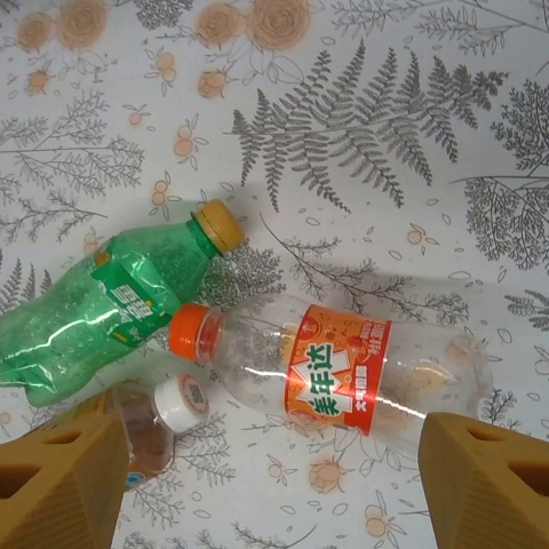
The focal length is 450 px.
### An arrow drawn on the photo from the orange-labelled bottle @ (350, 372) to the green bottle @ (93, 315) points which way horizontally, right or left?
Left.

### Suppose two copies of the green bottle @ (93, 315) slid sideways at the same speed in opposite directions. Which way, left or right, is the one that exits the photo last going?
Right.

